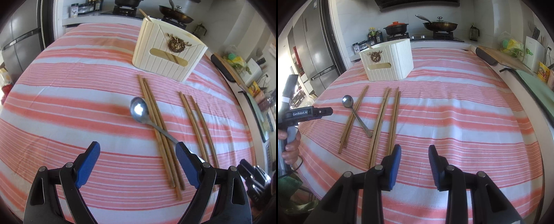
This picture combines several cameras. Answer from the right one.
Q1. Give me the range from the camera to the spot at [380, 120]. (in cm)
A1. Its depth is about 22 centimetres.

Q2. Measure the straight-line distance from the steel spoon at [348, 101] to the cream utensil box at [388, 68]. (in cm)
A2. Somewhere around 16 centimetres.

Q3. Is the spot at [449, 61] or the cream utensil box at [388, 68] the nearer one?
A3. The cream utensil box at [388, 68] is closer to the camera.

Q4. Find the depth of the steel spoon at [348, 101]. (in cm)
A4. The camera is 26 centimetres from the steel spoon at [348, 101].

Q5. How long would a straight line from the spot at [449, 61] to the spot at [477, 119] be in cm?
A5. Just about 33 centimetres.

